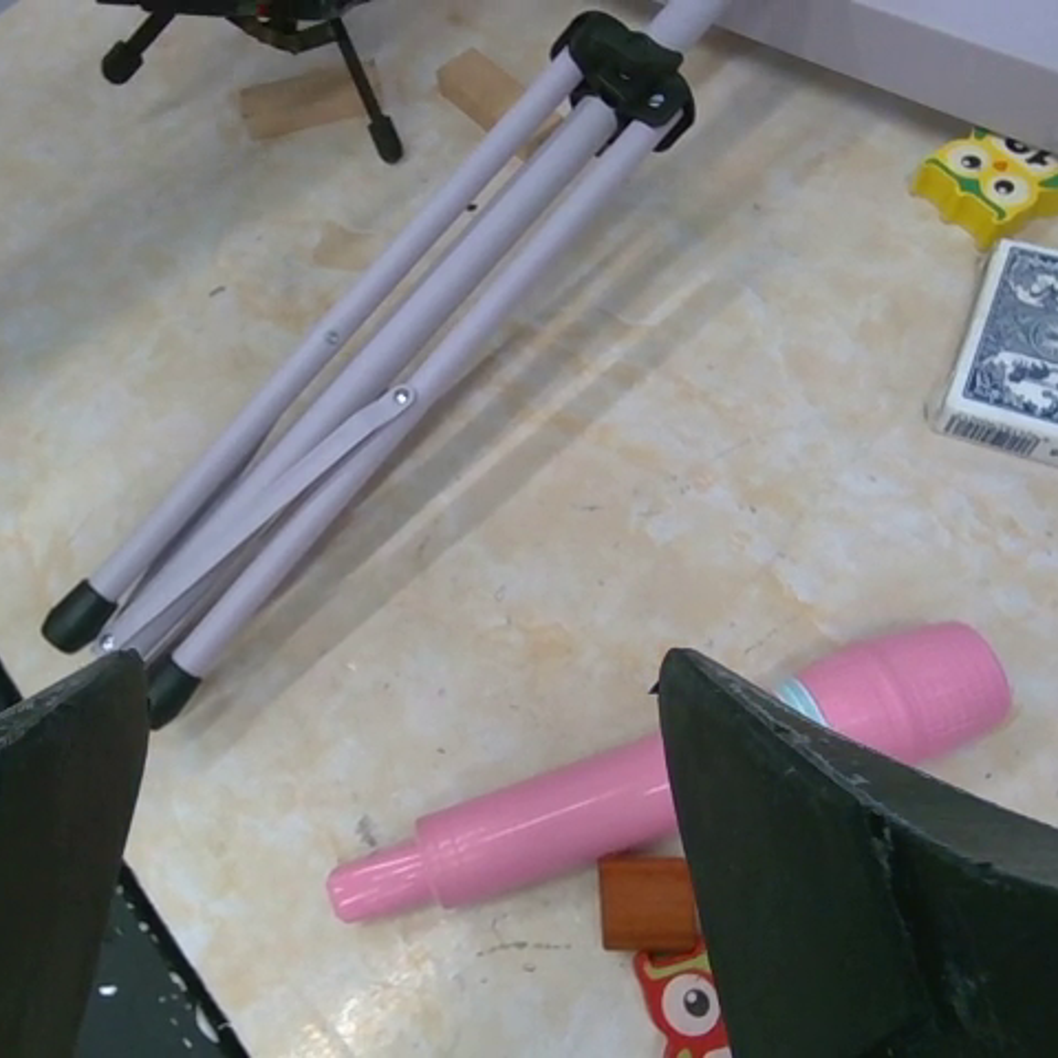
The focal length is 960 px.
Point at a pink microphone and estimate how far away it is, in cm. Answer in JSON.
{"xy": [911, 693], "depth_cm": 30.4}
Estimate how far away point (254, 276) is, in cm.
47.7
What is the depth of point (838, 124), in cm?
46.2
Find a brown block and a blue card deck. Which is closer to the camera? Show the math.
Brown block: pixel (644, 887), depth ≈ 30.9 cm
Blue card deck: pixel (1041, 397), depth ≈ 36.6 cm
Depths: 30.9 < 36.6
Closer: brown block
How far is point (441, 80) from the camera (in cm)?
50.9
